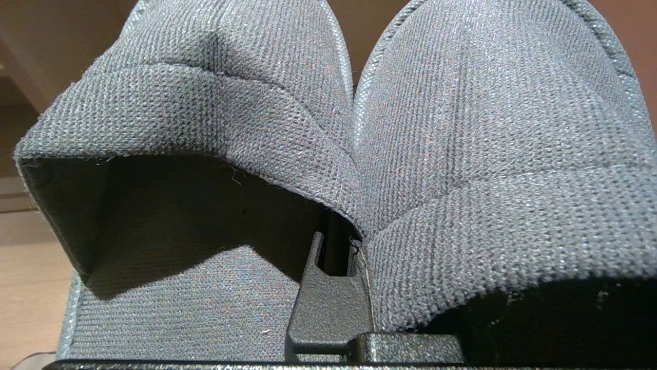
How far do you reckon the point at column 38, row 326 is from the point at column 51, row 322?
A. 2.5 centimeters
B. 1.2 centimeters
A.
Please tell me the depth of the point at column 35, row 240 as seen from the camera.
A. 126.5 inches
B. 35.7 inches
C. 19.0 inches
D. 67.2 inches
B.
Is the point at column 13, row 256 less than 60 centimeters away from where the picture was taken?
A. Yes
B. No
B.
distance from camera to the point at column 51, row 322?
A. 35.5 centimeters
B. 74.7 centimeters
B.
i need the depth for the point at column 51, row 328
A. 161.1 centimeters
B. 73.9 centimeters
B.
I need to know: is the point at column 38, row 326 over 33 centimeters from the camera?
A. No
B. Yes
B.
